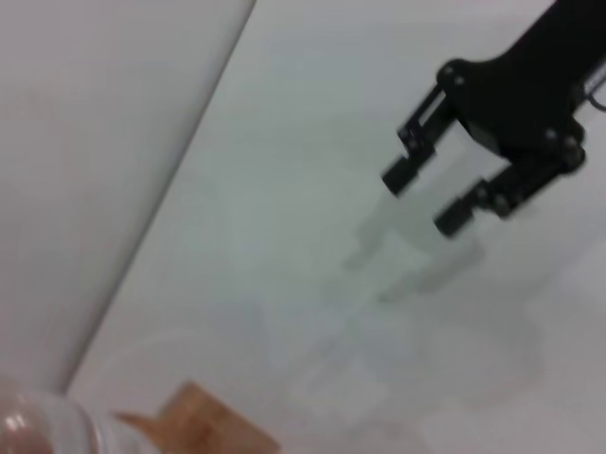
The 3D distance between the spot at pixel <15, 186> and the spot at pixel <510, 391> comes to 34.0cm.
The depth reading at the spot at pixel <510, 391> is 34.6cm.
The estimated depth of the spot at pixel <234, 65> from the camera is 56.3cm.
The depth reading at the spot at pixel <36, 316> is 40.8cm.
